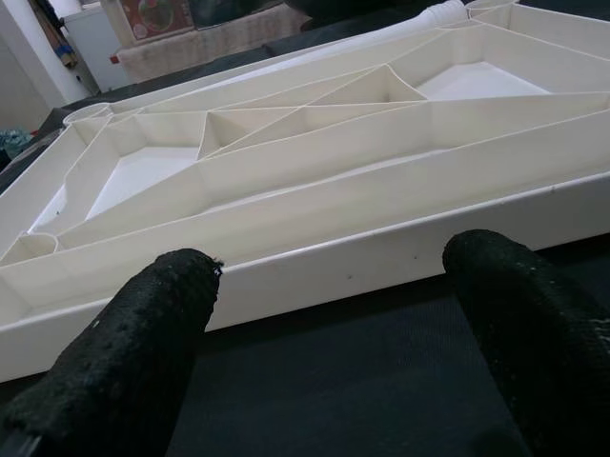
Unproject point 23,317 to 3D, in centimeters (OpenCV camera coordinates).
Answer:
(-13.8, 4.1, 18.6)

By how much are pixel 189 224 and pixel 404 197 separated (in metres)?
0.095

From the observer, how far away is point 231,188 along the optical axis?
240mm

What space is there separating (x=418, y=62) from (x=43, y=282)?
0.292 m

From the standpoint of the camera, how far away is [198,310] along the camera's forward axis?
0.283 ft

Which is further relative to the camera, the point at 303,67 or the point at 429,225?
the point at 303,67

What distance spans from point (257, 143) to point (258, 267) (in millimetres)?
125

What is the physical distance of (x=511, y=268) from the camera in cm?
7.5

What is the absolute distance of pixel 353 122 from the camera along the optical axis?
225 millimetres

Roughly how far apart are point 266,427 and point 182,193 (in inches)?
5.62

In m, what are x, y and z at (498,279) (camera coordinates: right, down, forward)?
(0.038, 0.010, 0.078)

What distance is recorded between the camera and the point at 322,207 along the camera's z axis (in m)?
0.172

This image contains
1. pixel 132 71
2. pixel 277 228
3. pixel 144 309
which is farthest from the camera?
pixel 132 71

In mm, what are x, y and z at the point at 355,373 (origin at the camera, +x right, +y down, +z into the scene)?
(17, 54, 148)

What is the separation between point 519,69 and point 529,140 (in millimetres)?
161

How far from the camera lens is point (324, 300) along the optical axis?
0.165 m

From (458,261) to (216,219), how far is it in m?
0.110

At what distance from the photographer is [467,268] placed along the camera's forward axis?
8.9 centimetres

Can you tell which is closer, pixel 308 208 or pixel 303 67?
pixel 308 208

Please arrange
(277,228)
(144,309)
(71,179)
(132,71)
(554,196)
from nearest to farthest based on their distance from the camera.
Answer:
(144,309) < (554,196) < (277,228) < (71,179) < (132,71)

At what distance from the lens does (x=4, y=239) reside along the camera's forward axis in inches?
9.16

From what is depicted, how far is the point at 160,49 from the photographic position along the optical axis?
3.204 ft

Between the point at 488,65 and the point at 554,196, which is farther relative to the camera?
the point at 488,65
